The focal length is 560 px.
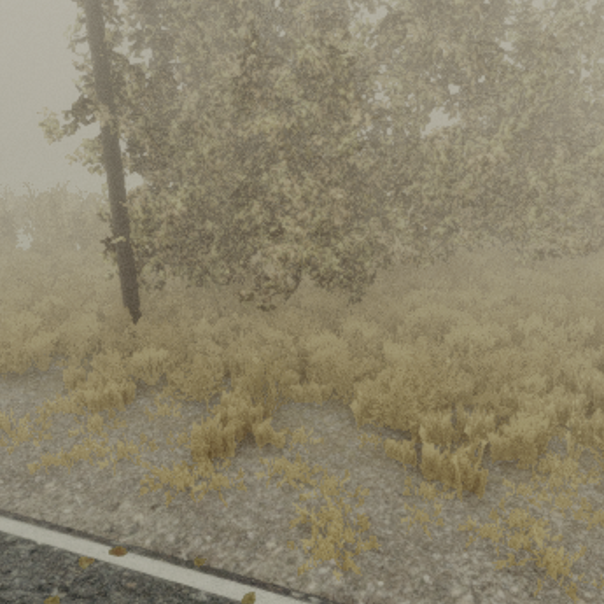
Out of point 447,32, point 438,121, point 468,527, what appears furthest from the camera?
point 438,121

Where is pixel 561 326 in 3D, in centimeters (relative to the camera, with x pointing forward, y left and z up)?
(847, -367, -40)

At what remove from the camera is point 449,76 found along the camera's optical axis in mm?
10316

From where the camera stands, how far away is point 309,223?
9142 millimetres

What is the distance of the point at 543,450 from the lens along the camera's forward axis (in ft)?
19.1

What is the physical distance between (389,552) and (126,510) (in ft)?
8.06

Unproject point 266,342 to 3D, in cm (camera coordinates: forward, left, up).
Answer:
(845, 57, -64)

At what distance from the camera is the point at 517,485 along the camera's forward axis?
5.44 metres

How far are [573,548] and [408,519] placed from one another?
50.9 inches

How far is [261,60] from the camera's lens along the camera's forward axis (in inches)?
308

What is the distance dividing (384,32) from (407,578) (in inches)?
316

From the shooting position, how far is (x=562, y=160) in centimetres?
973

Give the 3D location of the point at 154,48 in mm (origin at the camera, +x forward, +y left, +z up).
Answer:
(10296, 2710, 4548)

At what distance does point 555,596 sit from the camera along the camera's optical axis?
4.19 meters

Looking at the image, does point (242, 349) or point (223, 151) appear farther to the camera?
point (223, 151)

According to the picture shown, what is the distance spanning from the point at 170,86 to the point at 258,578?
838 cm

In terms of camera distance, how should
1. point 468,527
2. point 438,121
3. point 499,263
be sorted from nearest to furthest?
1. point 468,527
2. point 499,263
3. point 438,121

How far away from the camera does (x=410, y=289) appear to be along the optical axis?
35.3 feet

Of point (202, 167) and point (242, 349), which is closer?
point (242, 349)

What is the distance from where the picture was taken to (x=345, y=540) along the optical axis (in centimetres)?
468

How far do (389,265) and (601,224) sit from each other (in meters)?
4.31

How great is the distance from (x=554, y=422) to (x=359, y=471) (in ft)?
6.37

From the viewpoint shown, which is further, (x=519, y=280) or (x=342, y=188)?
(x=519, y=280)
